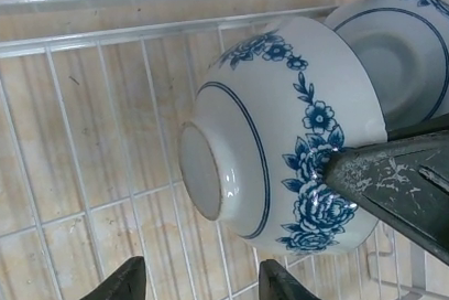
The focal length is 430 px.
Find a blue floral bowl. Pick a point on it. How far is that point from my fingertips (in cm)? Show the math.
Where the fingertips would meet: at (203, 271), depth: about 14.9 cm
Blue floral bowl: at (288, 98), depth: about 15.9 cm
Ahead = object depth - fingertip depth = 15.9 - 14.9 = 1.0 cm
Right of the fingertips: about 3.2 cm
Down from the fingertips: about -6.2 cm
Total distance = sqrt(ahead^2 + right^2 + down^2) = sqrt(1.0^2 + 3.2^2 + (-6.2)^2) = 7.0 cm
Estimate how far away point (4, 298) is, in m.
0.250
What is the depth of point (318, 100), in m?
0.157
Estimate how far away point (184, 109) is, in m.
0.302
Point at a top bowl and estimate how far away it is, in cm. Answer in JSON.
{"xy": [416, 46], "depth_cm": 22.6}
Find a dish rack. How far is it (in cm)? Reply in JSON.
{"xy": [10, 129], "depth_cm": 24.2}
